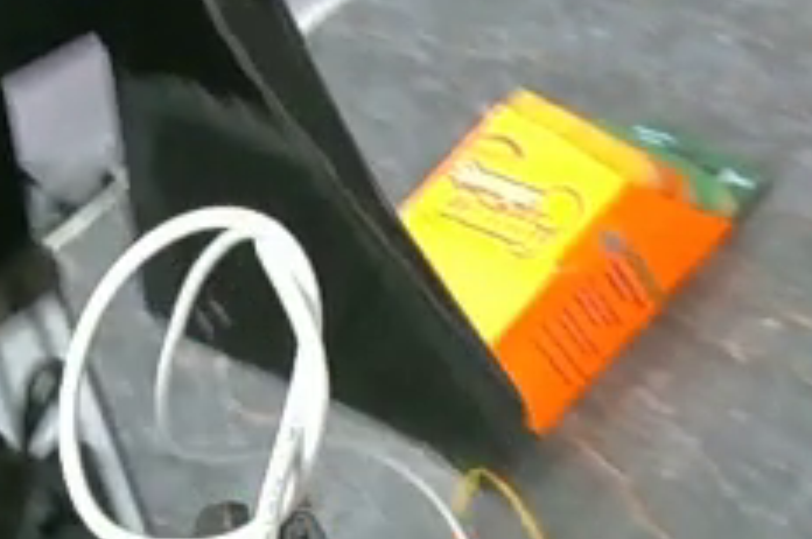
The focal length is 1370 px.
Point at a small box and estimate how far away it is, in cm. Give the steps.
Pixel: (558, 229)
Endpoints: (465, 137), (656, 312)
Apparent size = √((656 − 465)² + (312 − 137)²) = 259 px
Actual size ≈ 9.7 cm
Distance = focal length × actual size ÷ apparent size = 1370 × 9.7 ÷ 259 = 51.3 cm
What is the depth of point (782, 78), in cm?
53.8
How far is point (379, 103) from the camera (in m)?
0.65
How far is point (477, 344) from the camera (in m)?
0.20
